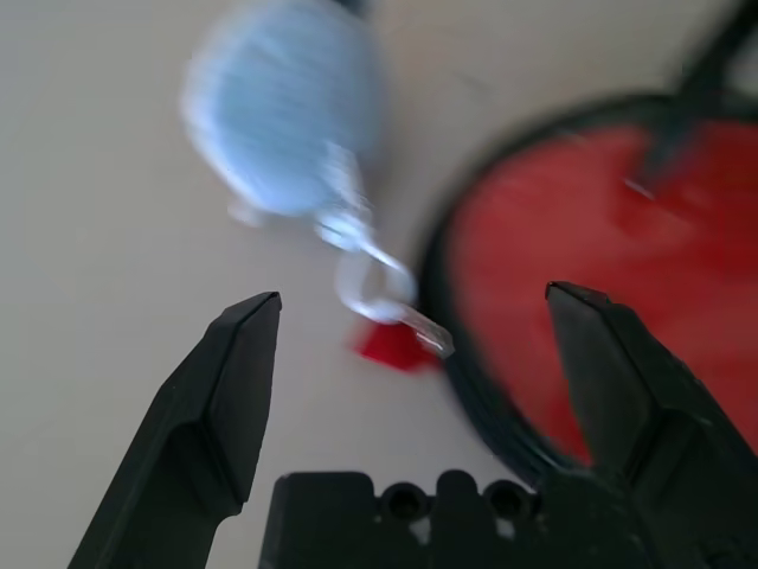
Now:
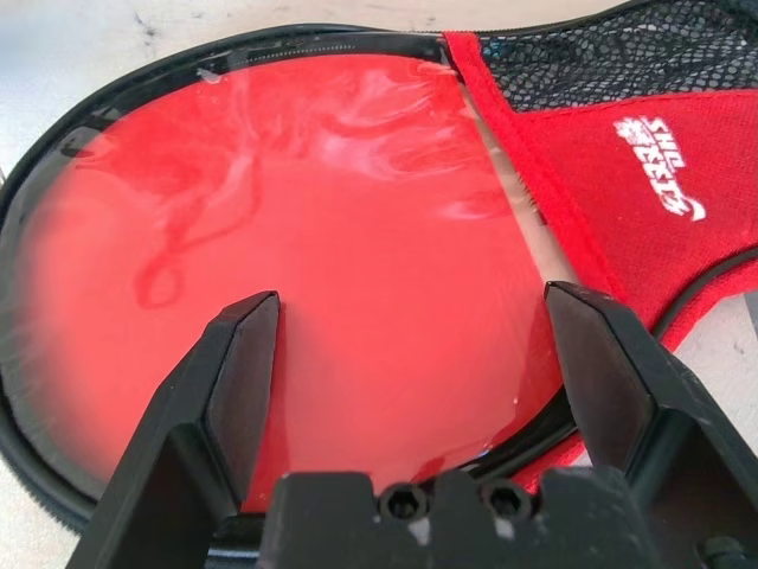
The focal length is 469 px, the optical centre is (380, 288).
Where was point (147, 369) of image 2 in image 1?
[546, 392]
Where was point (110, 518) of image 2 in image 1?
on the gripper
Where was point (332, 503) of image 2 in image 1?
on the gripper
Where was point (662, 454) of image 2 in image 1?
on the gripper
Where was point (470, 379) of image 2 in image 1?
out of view
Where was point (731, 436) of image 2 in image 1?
on the gripper
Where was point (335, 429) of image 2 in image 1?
hidden
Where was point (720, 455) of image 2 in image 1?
on the gripper
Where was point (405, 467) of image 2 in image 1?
out of view
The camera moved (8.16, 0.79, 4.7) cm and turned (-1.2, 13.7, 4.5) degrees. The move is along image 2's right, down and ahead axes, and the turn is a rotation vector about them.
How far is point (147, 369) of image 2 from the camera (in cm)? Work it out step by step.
In image 1: (546, 392)
Lens distortion: small
Corrected for the turn = (546, 392) rotated by (1.2, -13.7, -4.5) degrees = (434, 368)
Shift in x = 434 − 147 = 287 px
Pixels from centre = 434 − 380 = 54 px
Depth = (focal length × move right − pixels from centre × move ahead) ÷ shift = (469 × 8.16 − 54 × 4.7) ÷ 287 = (3827.04 − 253.8) ÷ 287 = 3573.24 ÷ 287 = 12.5 cm
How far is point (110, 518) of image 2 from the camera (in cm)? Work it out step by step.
In image 1: it moves with the camera, so can't triangulate
Depth by eye ≈ 6.2 cm
